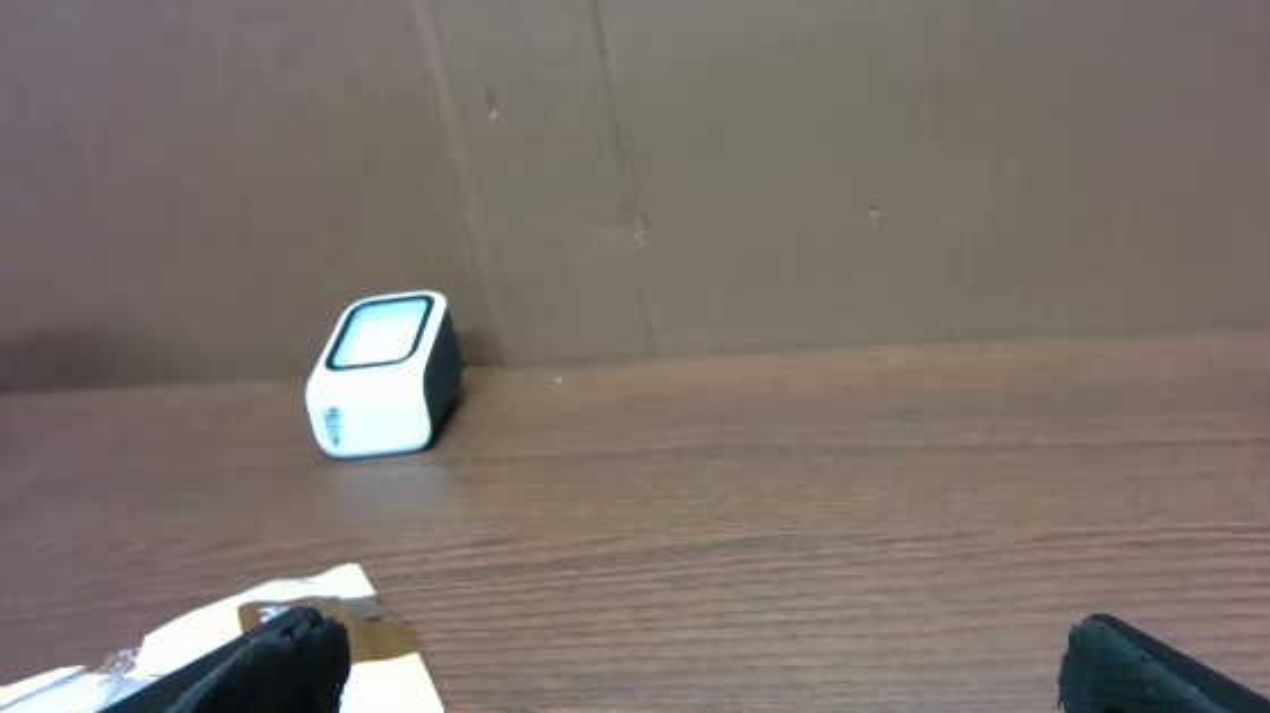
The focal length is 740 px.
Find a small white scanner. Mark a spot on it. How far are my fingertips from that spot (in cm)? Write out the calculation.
Where the fingertips would meet: at (716, 651), depth ≈ 9.5 cm
Small white scanner: at (385, 381), depth ≈ 52.8 cm
Ahead = object depth - fingertip depth = 52.8 - 9.5 = 43.3 cm
Right of the fingertips ≈ -23.9 cm
Down from the fingertips ≈ -3.5 cm
Total distance = sqrt(ahead^2 + right^2 + down^2) = sqrt(43.3^2 + (-23.9)^2 + (-3.5)^2) = 49.6 cm
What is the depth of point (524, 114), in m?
0.581
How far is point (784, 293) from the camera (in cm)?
61.5
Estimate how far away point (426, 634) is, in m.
0.370
